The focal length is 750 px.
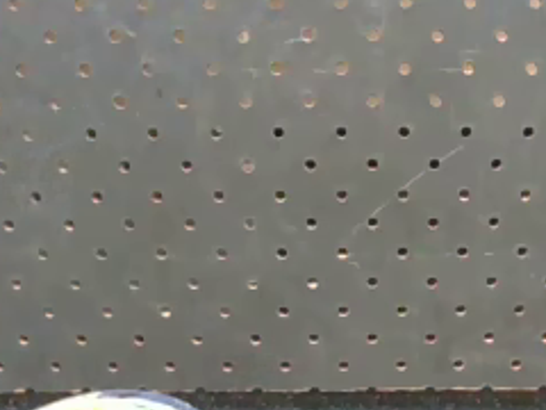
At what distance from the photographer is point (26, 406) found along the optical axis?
34.5cm

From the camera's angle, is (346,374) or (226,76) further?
(346,374)

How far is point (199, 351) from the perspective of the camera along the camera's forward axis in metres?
0.336

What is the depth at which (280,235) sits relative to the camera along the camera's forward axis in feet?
1.046

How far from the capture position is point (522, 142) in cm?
29.7

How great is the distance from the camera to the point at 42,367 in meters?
0.347

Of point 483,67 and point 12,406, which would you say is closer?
point 483,67

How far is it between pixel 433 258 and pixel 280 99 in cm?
9.2

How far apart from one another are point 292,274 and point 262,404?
0.200 ft

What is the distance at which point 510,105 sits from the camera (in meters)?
0.294

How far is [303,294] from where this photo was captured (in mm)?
324

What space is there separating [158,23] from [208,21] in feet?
0.065

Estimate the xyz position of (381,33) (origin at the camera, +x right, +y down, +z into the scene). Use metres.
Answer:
(0.043, -0.067, 0.295)

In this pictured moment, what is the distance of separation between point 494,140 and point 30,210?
19.7 cm

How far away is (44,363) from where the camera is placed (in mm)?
347

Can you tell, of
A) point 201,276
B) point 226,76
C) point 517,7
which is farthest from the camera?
point 201,276

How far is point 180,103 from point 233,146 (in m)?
0.027

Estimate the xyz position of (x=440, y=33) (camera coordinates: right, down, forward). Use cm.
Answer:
(6.6, -6.7, 29.2)

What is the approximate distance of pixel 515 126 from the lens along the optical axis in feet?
0.971

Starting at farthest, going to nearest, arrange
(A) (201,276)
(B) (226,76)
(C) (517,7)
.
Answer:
(A) (201,276)
(B) (226,76)
(C) (517,7)

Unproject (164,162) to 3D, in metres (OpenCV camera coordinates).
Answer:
(-0.043, -0.017, 0.319)

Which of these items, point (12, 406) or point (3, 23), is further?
point (12, 406)

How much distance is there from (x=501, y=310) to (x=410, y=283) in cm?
4.2
